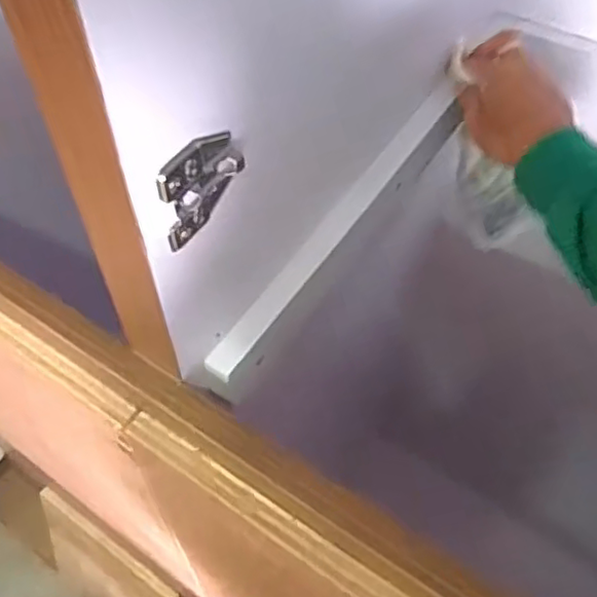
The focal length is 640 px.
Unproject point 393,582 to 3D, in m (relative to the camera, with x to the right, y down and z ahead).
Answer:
(0.050, 0.151, 0.353)

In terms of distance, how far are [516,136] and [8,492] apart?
4.535ft

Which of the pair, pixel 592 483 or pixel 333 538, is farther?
pixel 592 483

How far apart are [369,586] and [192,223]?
0.703 ft

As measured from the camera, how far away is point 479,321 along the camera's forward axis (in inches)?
46.52

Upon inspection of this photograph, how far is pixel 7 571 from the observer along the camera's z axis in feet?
4.586

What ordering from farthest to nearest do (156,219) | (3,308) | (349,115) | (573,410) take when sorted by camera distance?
1. (573,410)
2. (349,115)
3. (3,308)
4. (156,219)

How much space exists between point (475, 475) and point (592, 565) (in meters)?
0.245

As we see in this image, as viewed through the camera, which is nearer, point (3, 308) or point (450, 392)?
point (3, 308)

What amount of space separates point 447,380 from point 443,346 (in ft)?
0.226

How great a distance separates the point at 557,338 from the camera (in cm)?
113.7

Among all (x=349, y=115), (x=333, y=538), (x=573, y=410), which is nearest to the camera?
(x=333, y=538)

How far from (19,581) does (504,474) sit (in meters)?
1.053

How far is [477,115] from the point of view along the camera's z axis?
0.497 m

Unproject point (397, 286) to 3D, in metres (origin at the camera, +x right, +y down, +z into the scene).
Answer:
(0.181, -0.024, 1.190)

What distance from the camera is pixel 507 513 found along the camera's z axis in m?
1.267

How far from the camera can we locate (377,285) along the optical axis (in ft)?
3.912

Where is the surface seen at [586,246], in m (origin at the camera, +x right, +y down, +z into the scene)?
(0.191, -0.036, 0.435)

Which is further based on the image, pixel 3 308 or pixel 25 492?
pixel 25 492

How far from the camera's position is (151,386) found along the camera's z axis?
0.386 metres

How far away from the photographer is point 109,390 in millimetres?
418

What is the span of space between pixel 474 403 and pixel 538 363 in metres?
0.142

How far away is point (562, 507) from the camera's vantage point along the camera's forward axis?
1.223 m
